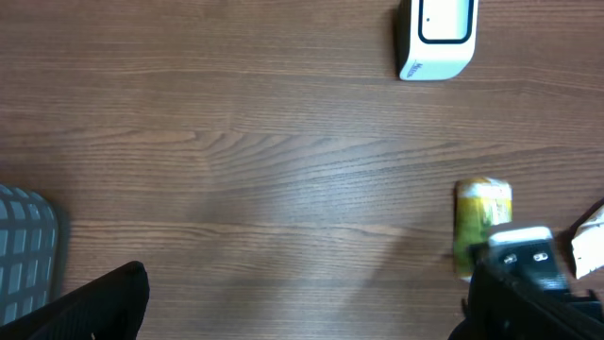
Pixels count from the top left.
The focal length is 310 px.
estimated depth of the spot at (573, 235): 17.2 inches
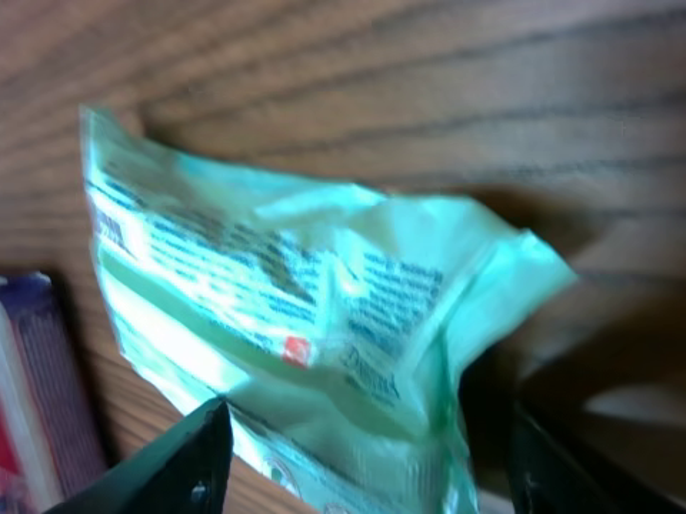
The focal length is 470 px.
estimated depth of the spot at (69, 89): 6.0 inches
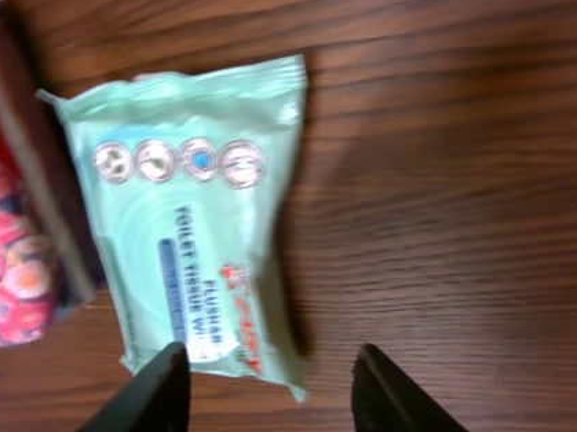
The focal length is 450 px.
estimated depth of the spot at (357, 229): 6.4 inches
